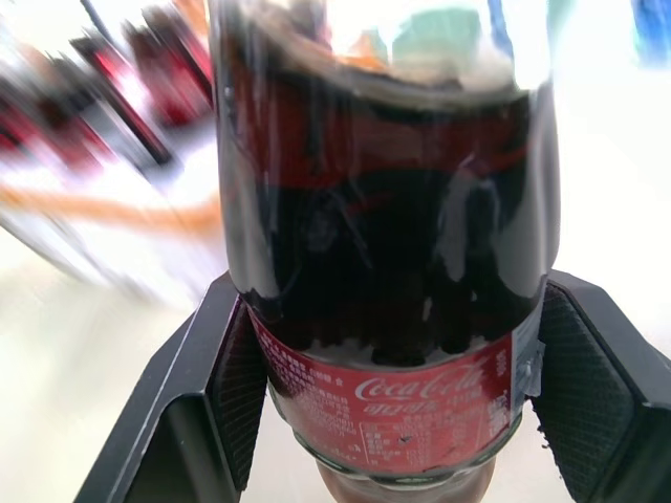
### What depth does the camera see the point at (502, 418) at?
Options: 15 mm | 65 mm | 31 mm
65 mm

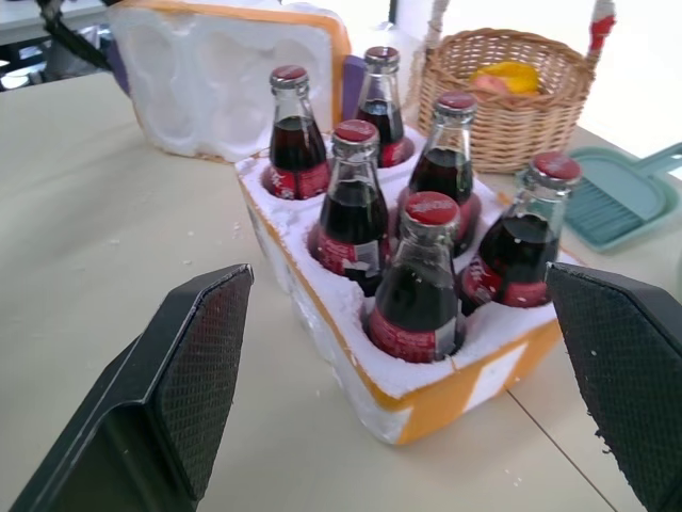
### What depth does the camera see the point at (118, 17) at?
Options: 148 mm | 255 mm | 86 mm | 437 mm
437 mm

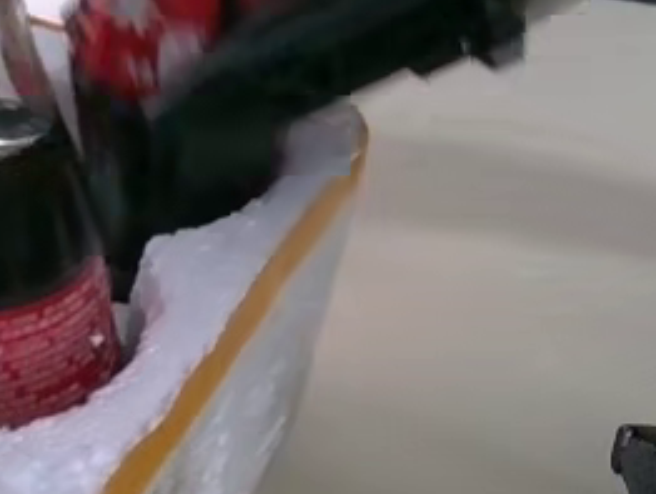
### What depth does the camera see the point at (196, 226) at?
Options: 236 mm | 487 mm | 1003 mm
236 mm

